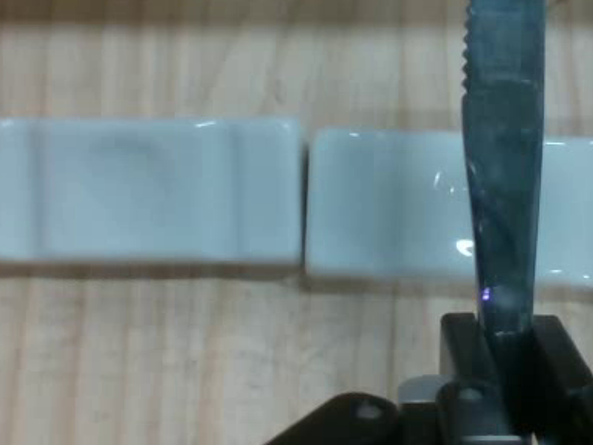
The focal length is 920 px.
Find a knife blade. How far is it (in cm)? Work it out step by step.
Pixel: (503, 128)
Opposite edges: (465, 86), (545, 87)
Size in pixels = sqrt((545 - 465)**2 + (87 - 86)**2) = 80 px
True size ~ 1.4 cm
Depth = focal length * true size / size in pixels = 920 * 1.4 / 80 = 16.1 cm
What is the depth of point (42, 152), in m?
0.289
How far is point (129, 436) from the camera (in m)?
0.293
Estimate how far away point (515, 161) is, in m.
0.171
